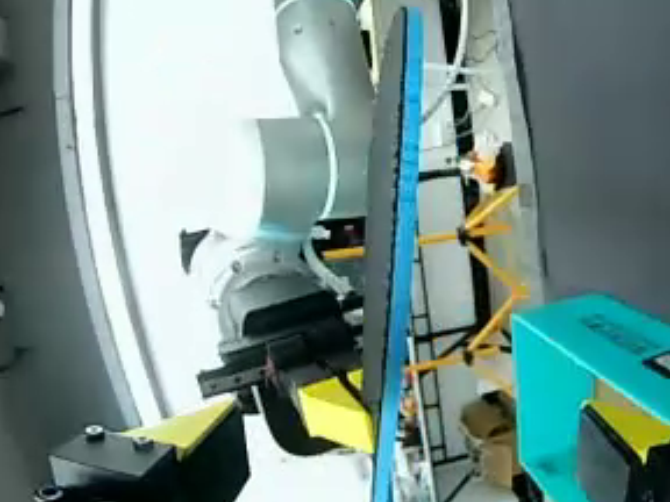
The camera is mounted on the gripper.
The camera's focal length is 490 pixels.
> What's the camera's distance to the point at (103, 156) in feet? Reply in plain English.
Around 9.8ft.
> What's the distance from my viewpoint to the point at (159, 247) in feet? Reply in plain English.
Looks like 10.6ft.
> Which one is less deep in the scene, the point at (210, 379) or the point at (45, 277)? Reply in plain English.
Pretty sure it's the point at (210, 379).
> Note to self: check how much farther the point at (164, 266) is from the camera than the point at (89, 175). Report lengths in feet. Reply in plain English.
Roughly 1.7ft.
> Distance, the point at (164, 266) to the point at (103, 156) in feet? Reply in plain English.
Roughly 2.8ft in a straight line.
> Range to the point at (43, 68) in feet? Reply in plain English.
The camera is 8.5ft from the point at (43, 68).
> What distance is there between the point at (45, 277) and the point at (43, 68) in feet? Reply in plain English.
Around 4.3ft, point to point.
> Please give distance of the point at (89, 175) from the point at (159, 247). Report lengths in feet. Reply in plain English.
Close to 2.4ft.
